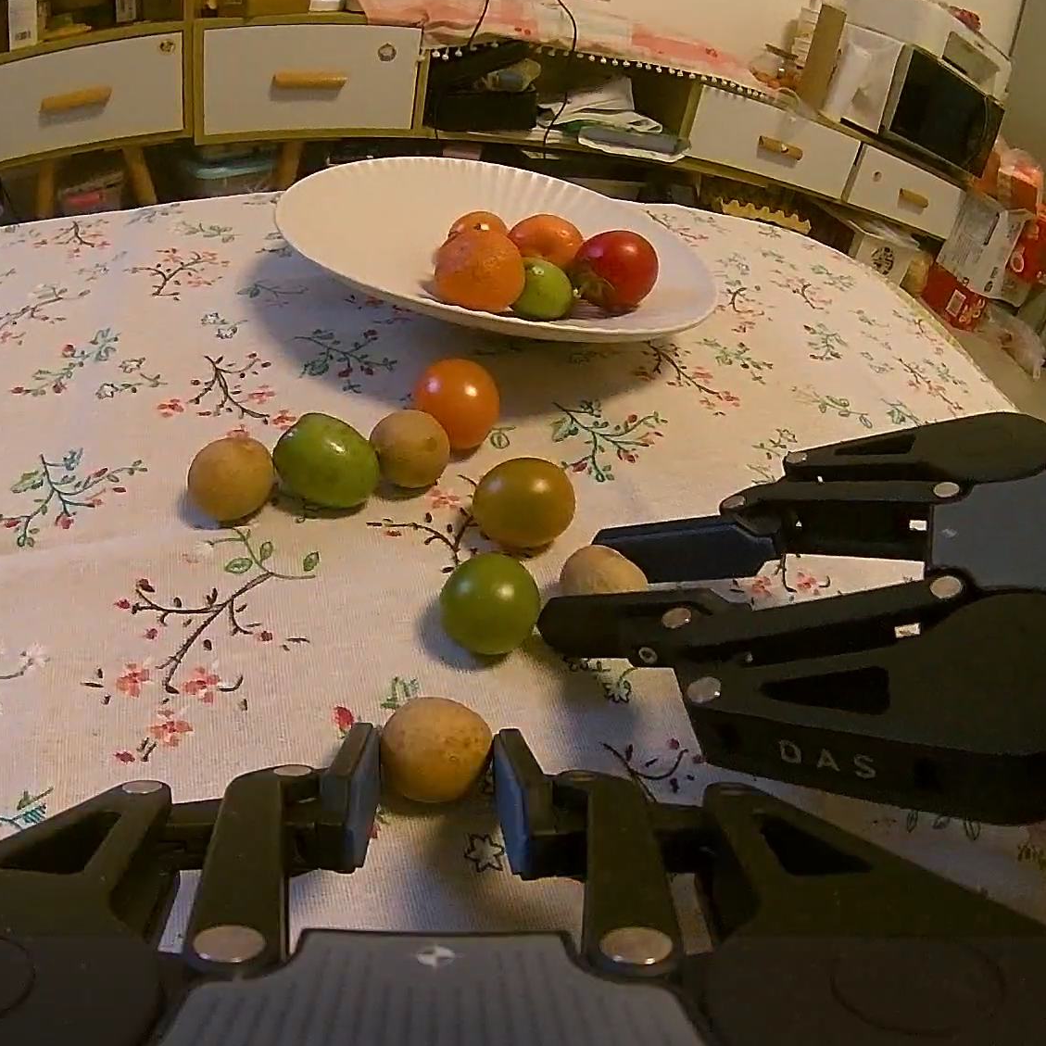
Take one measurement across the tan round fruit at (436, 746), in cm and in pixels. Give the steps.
Physical size ≈ 2.4 cm
Edge pixels: (436, 697), (436, 804)
Size in the image = 804 - 697 = 107 px
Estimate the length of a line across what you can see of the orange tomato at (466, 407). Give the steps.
Physical size ≈ 3.2 cm
Edge pixels: (430, 366), (489, 434)
Size in the image = √((489 - 430)² + (434 - 366)²) = 90 px
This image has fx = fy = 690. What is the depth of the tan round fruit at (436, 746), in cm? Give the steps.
Depth = focal length · physical size / size in the image = 690 · 2.4 / 107 = 15.5 cm
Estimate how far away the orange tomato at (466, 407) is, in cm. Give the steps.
Depth = focal length · physical size / size in the image = 690 · 3.2 / 90 = 24.5 cm
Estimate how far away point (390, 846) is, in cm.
15.3
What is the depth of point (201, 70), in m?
0.830
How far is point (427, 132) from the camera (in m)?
1.014
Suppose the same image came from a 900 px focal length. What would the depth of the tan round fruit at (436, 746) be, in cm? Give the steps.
Depth = focal length · physical size / size in the image = 900 · 2.4 / 107 = 20.2 cm
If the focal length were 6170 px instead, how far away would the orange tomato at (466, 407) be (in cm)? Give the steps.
Depth = focal length · physical size / size in the image = 6170 · 3.2 / 90 = 219.4 cm
